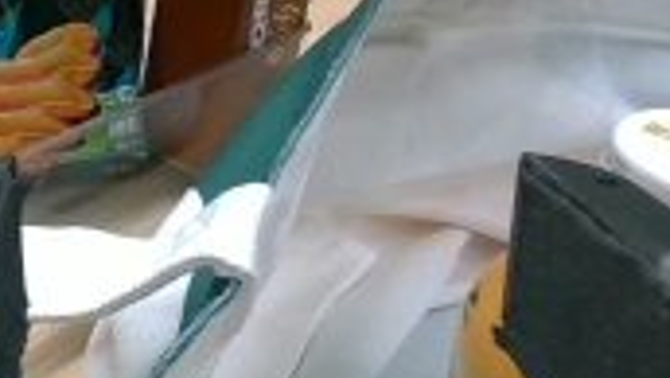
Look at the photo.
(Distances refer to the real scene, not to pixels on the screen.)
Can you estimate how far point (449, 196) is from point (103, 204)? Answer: approximately 155 mm
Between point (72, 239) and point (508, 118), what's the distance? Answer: approximately 190 mm
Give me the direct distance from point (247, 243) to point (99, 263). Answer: approximately 41 mm
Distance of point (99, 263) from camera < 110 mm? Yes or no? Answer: no
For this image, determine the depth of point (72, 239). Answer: approximately 189 mm
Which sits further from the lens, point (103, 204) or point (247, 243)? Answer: point (103, 204)
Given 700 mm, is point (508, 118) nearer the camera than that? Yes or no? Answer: yes
